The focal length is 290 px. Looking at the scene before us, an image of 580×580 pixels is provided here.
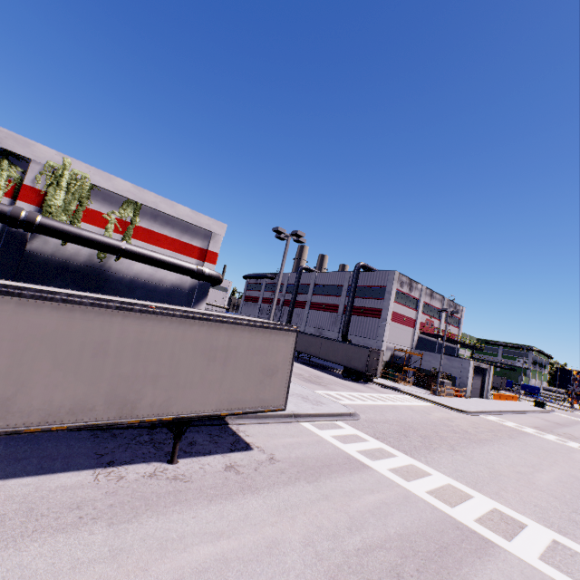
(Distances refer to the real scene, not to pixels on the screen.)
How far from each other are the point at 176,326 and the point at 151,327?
58 centimetres

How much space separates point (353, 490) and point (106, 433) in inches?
292

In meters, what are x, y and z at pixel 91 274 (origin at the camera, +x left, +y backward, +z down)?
(12.48, -18.28, -1.00)

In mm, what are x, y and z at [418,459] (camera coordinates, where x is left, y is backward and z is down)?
(-5334, -12062, 7068)

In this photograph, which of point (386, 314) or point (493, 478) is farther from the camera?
point (386, 314)

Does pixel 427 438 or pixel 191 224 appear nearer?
pixel 427 438

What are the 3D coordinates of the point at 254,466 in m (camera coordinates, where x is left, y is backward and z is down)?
(1.05, -8.52, 5.18)

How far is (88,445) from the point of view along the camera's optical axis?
7.69 m

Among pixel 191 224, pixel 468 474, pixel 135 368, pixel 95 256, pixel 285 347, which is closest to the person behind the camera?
pixel 135 368

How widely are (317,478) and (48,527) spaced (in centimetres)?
639

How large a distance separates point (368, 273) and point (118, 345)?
41.1m

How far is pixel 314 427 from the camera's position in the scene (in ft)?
43.7

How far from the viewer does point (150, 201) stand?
65.6ft

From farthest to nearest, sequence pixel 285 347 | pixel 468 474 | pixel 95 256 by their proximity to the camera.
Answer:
pixel 95 256
pixel 468 474
pixel 285 347

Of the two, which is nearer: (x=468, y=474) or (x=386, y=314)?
(x=468, y=474)

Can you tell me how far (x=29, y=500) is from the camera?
541cm

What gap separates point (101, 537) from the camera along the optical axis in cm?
495

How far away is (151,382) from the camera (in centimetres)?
714

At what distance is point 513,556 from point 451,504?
1.97 metres

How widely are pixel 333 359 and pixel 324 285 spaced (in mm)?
18282

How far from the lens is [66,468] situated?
21.5 ft

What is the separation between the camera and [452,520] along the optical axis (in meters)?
7.96

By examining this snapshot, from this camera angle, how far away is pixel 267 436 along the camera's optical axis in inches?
433
